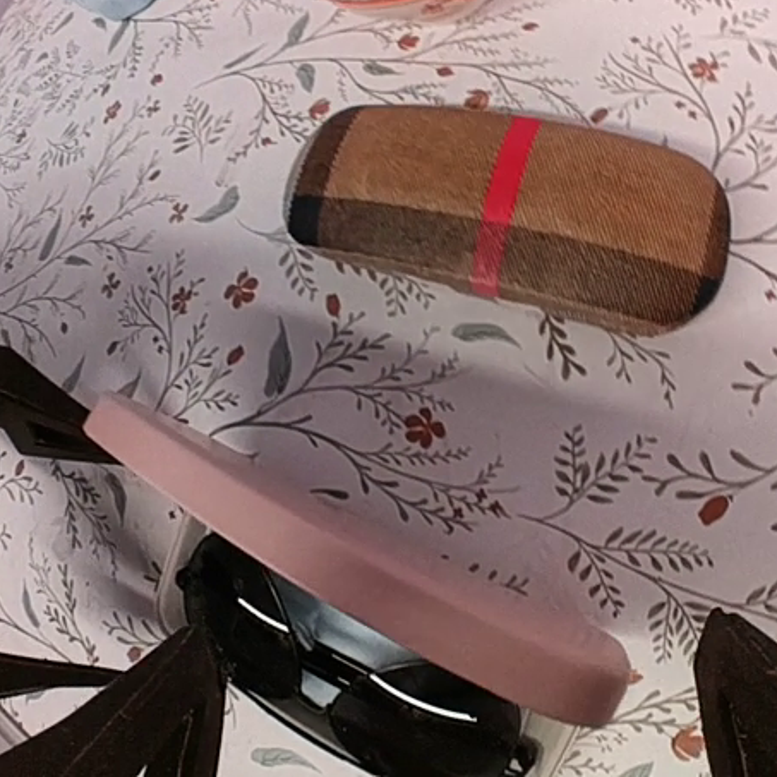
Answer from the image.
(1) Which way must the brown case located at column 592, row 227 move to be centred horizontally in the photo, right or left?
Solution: left
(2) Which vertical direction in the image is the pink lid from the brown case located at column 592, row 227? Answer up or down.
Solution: down
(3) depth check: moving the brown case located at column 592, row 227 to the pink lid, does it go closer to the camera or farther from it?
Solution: closer
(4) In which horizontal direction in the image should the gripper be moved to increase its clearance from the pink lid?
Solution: left
